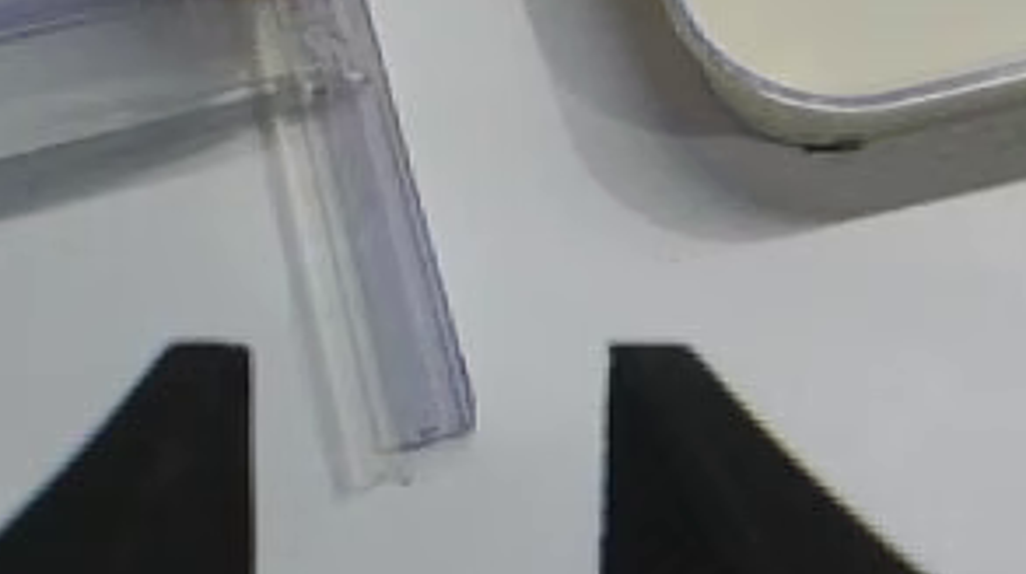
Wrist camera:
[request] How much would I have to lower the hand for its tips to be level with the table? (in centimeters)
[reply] 16.2
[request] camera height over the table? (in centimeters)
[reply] 27.8
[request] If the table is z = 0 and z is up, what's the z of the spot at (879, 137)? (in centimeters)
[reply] 0.0
